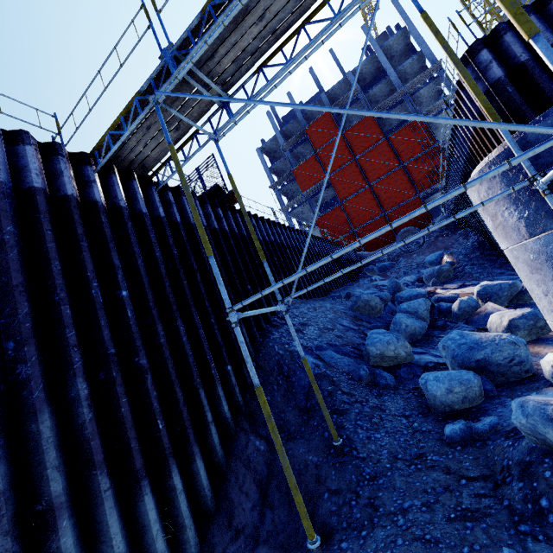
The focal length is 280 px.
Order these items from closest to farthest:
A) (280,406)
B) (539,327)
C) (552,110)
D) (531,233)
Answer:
(552,110) → (531,233) → (280,406) → (539,327)

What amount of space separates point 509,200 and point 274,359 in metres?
5.92

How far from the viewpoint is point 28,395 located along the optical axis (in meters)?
3.51

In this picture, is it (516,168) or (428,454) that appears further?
(516,168)

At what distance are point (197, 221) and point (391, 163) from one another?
33.8m

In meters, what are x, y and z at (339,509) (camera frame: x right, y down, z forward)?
(0.88, 3.28, 3.90)

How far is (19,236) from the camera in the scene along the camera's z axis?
14.0 feet

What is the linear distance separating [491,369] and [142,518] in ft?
20.2

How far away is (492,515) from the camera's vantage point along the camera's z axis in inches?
110

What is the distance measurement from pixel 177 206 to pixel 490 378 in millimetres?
8168

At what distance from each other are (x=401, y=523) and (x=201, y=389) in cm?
384

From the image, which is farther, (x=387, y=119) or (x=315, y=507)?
(x=387, y=119)

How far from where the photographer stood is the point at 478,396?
4594 mm

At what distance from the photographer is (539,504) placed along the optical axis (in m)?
2.60

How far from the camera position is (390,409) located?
211 inches

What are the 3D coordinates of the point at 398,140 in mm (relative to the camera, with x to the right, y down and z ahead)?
(14081, -15673, 31844)

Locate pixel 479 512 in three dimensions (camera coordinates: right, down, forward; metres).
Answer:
(2.13, 2.48, 2.90)

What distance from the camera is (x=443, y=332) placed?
8.63 metres

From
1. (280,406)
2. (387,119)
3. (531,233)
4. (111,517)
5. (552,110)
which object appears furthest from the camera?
(387,119)

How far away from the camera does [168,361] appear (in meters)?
5.25

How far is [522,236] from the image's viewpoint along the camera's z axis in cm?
473

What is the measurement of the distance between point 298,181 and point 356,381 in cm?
3534

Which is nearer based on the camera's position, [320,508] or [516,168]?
[320,508]
